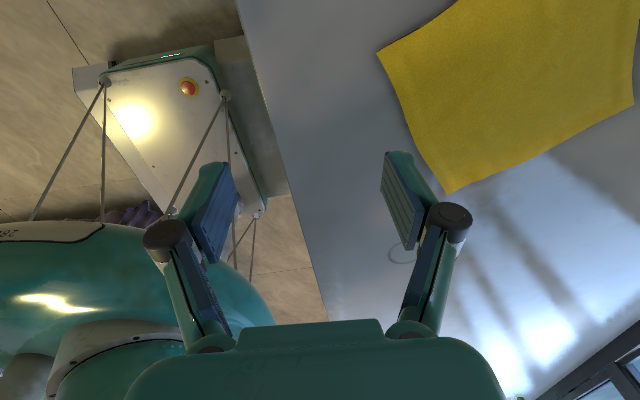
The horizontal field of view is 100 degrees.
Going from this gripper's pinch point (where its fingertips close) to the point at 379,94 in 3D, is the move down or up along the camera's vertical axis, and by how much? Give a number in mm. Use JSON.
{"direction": "up", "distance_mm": 119}

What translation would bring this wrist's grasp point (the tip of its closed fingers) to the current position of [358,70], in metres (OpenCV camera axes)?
(0.049, -0.138, 0.170)

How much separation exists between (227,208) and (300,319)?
2.000 metres

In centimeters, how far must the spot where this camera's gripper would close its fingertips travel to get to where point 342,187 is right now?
28.0

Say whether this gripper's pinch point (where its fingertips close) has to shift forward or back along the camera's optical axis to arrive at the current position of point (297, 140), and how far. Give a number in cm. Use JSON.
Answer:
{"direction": "forward", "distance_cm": 22.3}

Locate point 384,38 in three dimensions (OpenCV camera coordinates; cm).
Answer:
(6.8, -17.1, 28.7)

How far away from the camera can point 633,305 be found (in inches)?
28.31

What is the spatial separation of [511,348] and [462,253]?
604 mm

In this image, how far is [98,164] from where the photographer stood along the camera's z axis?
3.443ft

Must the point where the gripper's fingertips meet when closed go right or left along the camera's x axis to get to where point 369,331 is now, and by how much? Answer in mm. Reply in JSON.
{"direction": "right", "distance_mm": 17}

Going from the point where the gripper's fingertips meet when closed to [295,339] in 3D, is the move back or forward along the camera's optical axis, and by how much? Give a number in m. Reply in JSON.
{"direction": "back", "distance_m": 0.078}

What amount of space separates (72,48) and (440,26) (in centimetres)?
103.3

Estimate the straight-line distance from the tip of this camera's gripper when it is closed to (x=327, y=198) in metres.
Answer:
0.291

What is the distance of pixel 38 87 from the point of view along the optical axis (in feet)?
2.824

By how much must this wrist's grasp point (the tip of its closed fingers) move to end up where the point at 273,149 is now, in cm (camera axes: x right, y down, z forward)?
(-14.4, -15.5, 73.6)

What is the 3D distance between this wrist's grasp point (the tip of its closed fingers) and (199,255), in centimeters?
5.9

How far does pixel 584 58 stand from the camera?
1.005ft

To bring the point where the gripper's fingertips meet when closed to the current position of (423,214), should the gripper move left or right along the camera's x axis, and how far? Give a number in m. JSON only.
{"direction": "right", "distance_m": 0.045}

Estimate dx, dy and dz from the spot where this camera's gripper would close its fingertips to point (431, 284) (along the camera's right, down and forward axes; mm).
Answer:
(38, 32, -59)

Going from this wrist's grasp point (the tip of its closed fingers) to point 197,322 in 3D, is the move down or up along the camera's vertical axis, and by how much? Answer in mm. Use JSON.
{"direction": "down", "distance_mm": 42}
